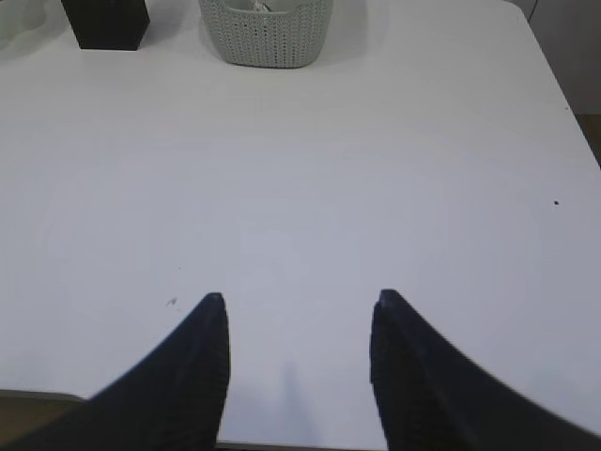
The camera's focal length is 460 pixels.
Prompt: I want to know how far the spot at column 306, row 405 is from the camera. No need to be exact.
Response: The camera's distance to the spot at column 306, row 405 comes out to 314 millimeters.

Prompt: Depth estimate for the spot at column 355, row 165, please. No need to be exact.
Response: Measured from the camera, the spot at column 355, row 165 is 454 millimeters away.

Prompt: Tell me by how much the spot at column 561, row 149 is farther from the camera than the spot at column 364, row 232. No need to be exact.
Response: The additional distance from the camera to the spot at column 561, row 149, beyond the spot at column 364, row 232, is 65 millimeters.

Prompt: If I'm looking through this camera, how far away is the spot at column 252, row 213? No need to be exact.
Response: The camera sees the spot at column 252, row 213 at a depth of 416 millimeters.

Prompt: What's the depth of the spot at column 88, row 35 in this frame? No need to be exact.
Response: The range from the camera to the spot at column 88, row 35 is 563 millimeters.

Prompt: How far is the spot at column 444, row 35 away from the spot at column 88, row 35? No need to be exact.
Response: As the crow flies, the spot at column 444, row 35 to the spot at column 88, row 35 is 443 millimeters.

